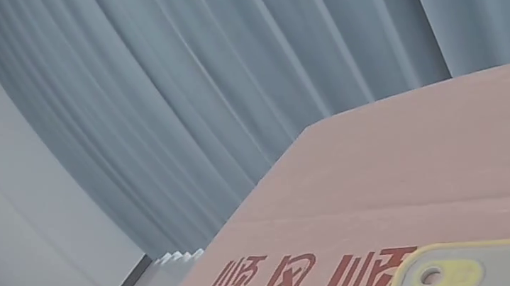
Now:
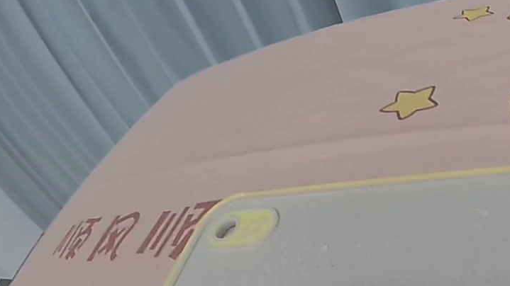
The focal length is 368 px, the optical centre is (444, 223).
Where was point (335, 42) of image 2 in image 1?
[474, 94]
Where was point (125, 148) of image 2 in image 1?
[269, 188]
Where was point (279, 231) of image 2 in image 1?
[488, 279]
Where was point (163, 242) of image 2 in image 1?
[354, 284]
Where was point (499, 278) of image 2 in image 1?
out of view
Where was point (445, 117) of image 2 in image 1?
out of view
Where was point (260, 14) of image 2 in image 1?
[364, 55]
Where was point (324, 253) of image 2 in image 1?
out of view
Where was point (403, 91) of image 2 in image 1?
out of view
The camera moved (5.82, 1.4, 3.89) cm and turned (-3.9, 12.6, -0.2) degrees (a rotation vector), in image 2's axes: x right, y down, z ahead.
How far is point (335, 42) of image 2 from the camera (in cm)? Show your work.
Same point in image 1: (474, 94)
Lens distortion: too large to triangulate
Estimated depth ≈ 35.2 cm
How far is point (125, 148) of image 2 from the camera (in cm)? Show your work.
Same point in image 1: (269, 188)
Lens distortion: too large to triangulate
Estimated depth ≈ 34.7 cm
